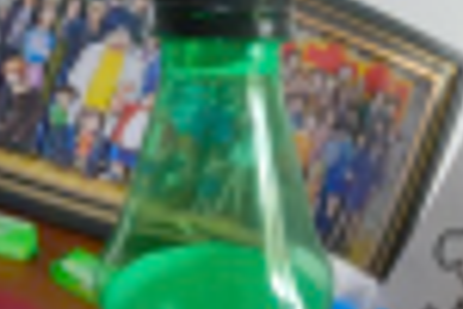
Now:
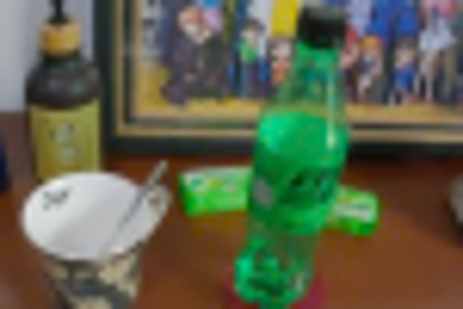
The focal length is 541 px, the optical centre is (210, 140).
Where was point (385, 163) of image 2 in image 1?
hidden
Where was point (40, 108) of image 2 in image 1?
out of view
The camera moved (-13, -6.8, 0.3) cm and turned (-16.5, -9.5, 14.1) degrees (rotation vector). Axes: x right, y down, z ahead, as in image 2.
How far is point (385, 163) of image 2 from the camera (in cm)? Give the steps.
Same point in image 1: hidden, so can't triangulate
Estimated depth ≈ 62.1 cm
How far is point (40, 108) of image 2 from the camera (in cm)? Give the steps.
Same point in image 1: out of view, so can't triangulate
Estimated depth ≈ 47.1 cm
